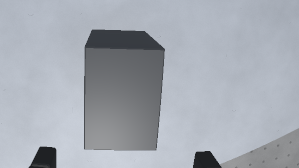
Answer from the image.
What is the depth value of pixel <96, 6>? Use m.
0.260 m or so.

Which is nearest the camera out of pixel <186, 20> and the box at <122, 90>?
The box at <122, 90> is nearer the lens.

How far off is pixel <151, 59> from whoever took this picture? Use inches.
Around 7.1 in.

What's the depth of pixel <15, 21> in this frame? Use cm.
25.3 cm from the camera.

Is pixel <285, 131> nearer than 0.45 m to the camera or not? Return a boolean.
True

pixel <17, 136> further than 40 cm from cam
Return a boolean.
False

